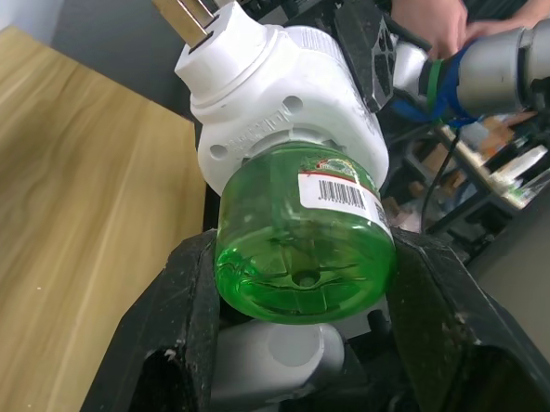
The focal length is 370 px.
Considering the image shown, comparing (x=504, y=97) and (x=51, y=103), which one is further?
(x=51, y=103)

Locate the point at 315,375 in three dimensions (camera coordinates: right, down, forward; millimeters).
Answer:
(41, 175, 380)

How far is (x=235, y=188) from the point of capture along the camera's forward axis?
9.5cm

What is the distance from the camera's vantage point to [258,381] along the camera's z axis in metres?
0.399

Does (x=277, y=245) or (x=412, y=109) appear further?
(x=412, y=109)

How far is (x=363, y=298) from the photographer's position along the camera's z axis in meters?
0.089

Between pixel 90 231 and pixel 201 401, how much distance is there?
32.7 centimetres

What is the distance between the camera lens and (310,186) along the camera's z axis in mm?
81

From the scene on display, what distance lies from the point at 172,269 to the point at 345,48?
9.6cm

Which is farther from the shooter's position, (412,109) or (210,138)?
(412,109)

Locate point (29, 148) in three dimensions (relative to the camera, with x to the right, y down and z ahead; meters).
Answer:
(-0.251, -0.059, 0.369)

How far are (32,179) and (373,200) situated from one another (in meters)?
0.367

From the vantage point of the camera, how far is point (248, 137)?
10.3 centimetres

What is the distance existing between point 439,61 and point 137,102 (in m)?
0.403

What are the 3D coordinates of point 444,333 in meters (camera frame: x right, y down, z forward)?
(0.029, 0.022, 0.064)

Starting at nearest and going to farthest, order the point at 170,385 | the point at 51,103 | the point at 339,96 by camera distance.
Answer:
1. the point at 170,385
2. the point at 339,96
3. the point at 51,103

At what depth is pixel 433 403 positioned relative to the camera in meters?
0.068

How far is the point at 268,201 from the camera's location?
0.081 m

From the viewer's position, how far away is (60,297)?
29.3cm

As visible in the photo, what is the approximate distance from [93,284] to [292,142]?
28.7 centimetres

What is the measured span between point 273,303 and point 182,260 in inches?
1.00

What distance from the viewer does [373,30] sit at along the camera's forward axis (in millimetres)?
131

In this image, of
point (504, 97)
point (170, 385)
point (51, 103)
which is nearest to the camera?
point (170, 385)
